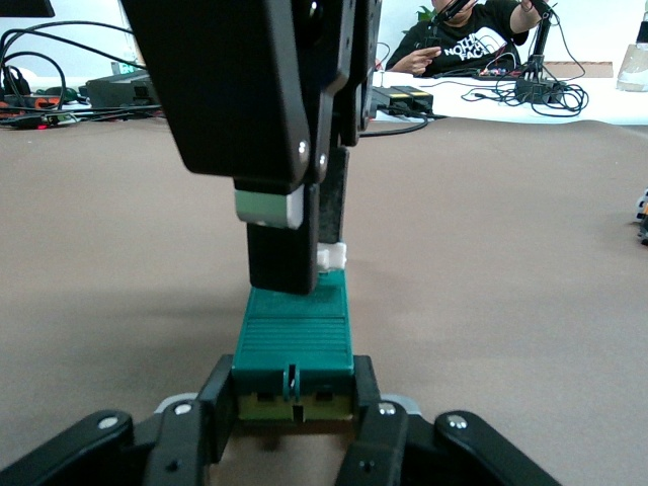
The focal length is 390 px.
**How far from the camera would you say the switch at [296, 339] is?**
5.9 in

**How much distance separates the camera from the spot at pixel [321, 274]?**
7.2 in

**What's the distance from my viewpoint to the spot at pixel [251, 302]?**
6.6 in

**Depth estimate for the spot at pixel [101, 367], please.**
7.0 in

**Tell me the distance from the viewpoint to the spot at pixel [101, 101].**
26.5 in

